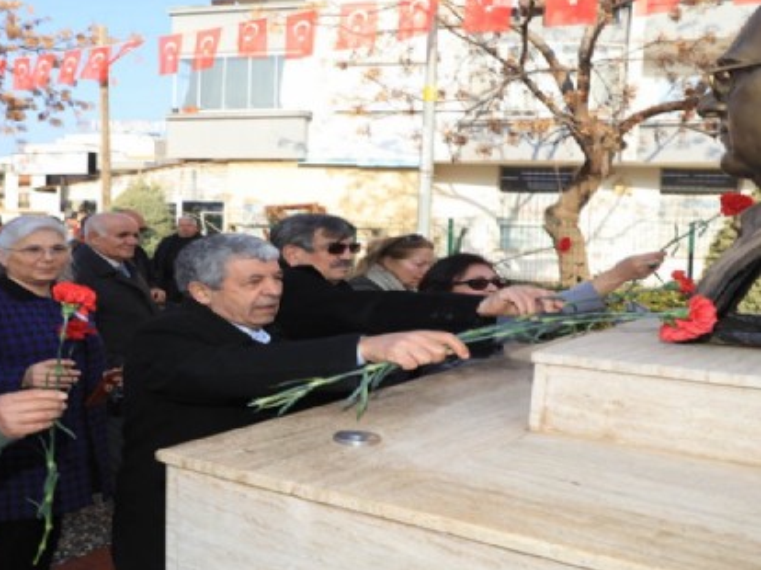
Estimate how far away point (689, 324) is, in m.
2.088
